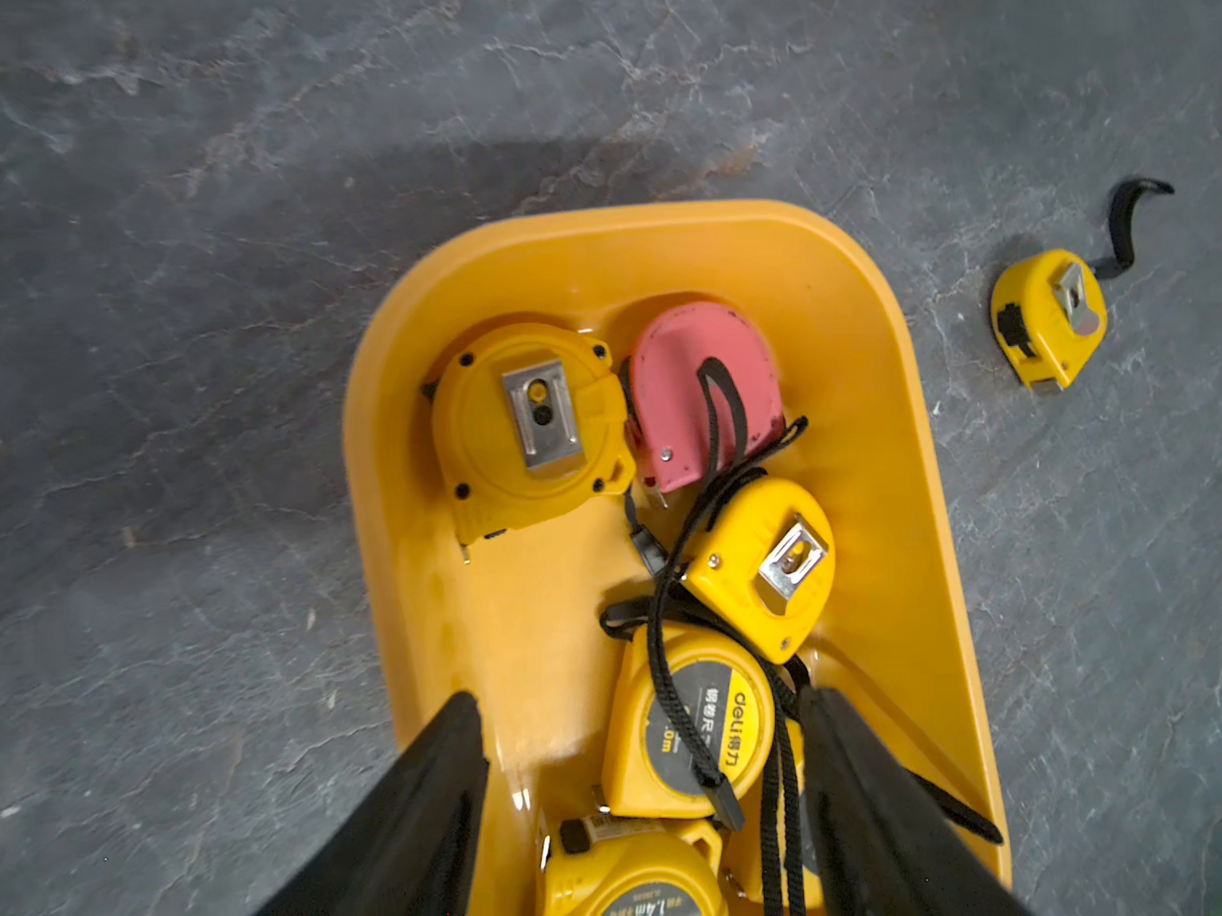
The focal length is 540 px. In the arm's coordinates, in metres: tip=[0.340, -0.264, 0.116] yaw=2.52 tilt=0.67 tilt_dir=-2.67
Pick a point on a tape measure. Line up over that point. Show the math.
Tape measure: at (530, 412)
Spot straight below the gripper: (539, 612)
Offset right in the image ≈ -0.010 m
Offset up in the image ≈ 0.062 m
Image right, in the arm's axes = (cos(yaw), sin(yaw)) = (cos(2.52), sin(2.52)) = (-0.813, 0.582)
Image up, in the arm's axes = (-sin(yaw), cos(yaw)) = (-0.582, -0.813)
Move = offset right × image right + offset up × image up = -0.010 × (-0.813, 0.582) + 0.062 × (-0.582, -0.813) = (-0.028, -0.056) m
Target = tip + move = (0.340, -0.264) + (-0.028, -0.056) = (0.312, -0.320) m
Distance to move = √((-0.028)² + (-0.056)²) = 0.063 m
Lined up before moving (within 0.02 m)? 0.063 ≥ 0.02, so no
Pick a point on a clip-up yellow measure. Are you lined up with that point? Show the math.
Clip-up yellow measure: at (1045, 303)
Spot straight below the gripper: (539, 612)
Offset right in the image ≈ 0.237 m
Offset up in the image ≈ 0.124 m
Image right, in the arm's axes = (cos(yaw), sin(yaw)) = (cos(2.52), sin(2.52)) = (-0.813, 0.582)
Image up, in the arm's axes = (-sin(yaw), cos(yaw)) = (-0.582, -0.813)
Move = offset right × image right + offset up × image up = 0.237 × (-0.813, 0.582) + 0.124 × (-0.582, -0.813) = (-0.265, 0.037) m
Target = tip + move = (0.340, -0.264) + (-0.265, 0.037) = (0.075, -0.227) m
Distance to move = √((-0.265)² + 0.037²) = 0.268 m
Lined up (within 0.02 m)? 0.268 ≥ 0.02, so no
